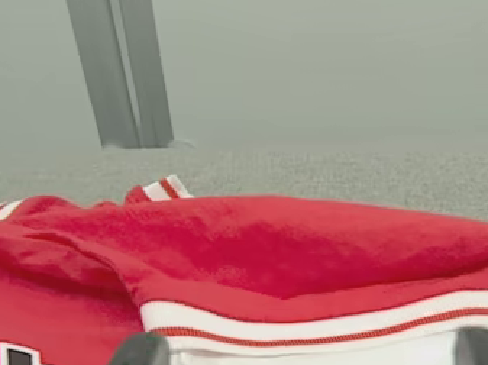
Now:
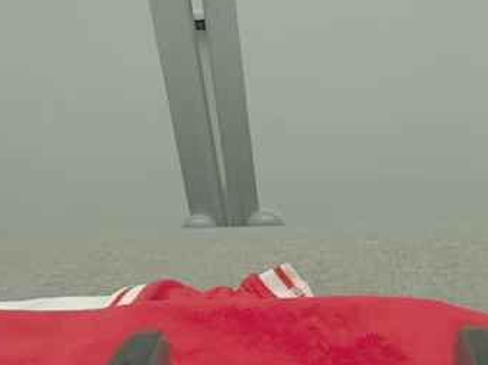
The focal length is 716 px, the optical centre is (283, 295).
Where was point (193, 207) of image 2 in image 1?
[105, 139]
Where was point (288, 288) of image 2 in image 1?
[171, 197]
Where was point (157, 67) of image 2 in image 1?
out of view
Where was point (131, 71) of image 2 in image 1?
out of view
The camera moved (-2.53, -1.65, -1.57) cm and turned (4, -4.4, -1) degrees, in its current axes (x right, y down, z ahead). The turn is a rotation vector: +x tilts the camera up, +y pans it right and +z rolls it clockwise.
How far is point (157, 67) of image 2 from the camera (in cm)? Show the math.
In image 1: out of view, so can't triangulate
Estimated depth ≈ 69.0 cm
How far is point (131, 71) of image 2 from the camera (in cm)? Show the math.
In image 1: out of view, so can't triangulate
Estimated depth ≈ 69.6 cm
